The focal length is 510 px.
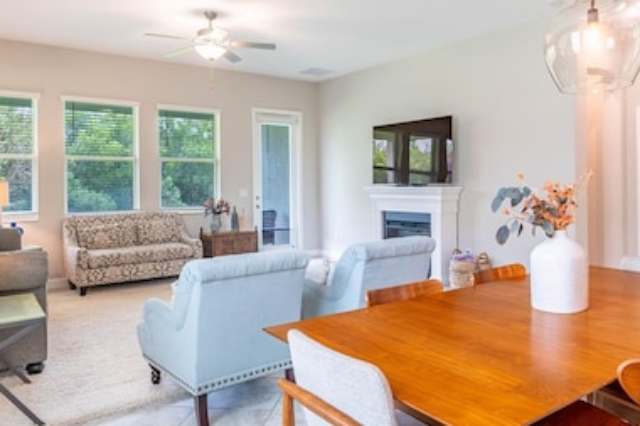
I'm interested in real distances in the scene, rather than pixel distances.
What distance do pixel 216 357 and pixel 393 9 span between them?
11.3 ft

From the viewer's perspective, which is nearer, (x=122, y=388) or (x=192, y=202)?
(x=122, y=388)

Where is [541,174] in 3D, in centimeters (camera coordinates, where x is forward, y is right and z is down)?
(494, 222, -39)

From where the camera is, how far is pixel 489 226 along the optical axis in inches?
215

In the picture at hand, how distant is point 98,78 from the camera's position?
6428 millimetres

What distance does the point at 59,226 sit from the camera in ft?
20.6

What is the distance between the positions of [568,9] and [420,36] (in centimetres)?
352

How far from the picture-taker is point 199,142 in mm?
7196

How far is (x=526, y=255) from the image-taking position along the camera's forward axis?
510cm

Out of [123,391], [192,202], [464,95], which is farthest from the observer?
[192,202]

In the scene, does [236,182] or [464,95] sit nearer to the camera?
[464,95]

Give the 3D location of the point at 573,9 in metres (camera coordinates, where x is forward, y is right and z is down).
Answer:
(2.12, 1.11, -0.89)

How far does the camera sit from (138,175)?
6733mm

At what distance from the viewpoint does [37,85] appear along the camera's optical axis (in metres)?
6.08

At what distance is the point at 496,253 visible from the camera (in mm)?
5453

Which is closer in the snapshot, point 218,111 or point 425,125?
point 425,125

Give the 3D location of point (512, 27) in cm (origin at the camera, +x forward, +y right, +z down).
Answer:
(505, 199, -191)

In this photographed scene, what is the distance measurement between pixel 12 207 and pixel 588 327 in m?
6.15

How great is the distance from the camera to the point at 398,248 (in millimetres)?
3154

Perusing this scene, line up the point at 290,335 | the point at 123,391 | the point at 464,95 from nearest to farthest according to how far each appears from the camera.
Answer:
the point at 290,335, the point at 123,391, the point at 464,95

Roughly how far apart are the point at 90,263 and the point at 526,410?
537cm

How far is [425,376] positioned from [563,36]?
167 centimetres

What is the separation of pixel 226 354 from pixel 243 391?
1.79 ft
